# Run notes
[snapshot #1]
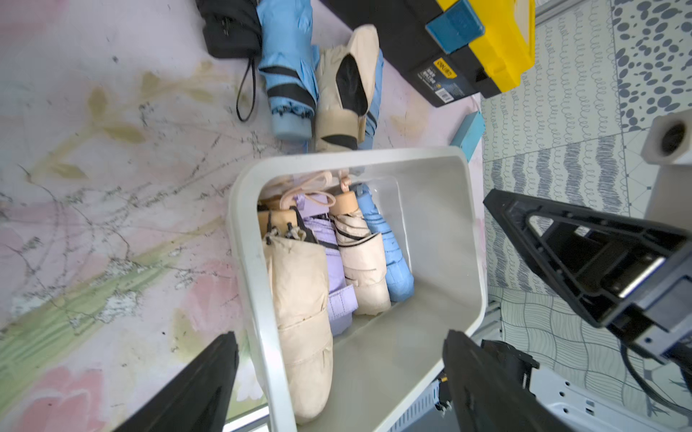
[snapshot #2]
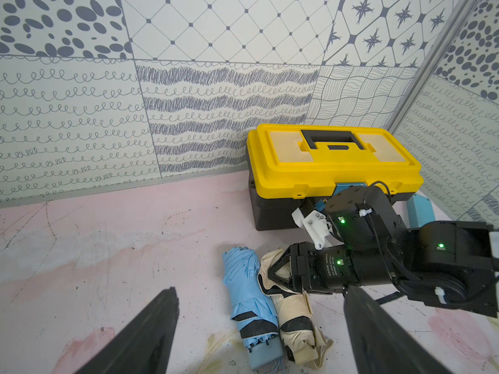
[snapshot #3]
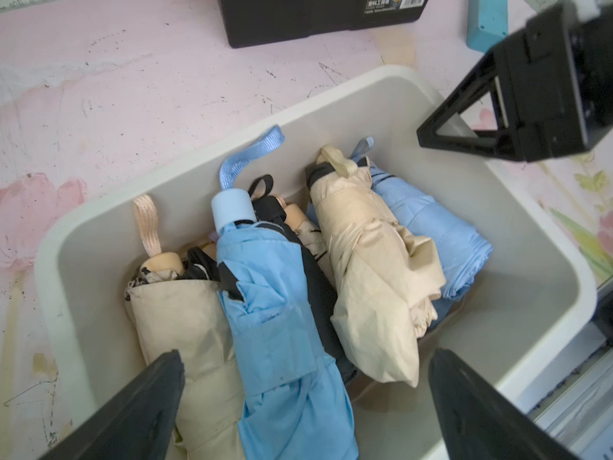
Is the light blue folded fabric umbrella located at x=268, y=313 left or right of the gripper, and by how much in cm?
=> Left 2.1 cm.
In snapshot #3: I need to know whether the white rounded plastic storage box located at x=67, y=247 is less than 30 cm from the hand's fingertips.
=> Yep.
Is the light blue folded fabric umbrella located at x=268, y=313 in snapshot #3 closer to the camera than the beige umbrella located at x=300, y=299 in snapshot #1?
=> Yep.
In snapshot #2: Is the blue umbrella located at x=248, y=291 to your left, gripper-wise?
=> Yep.
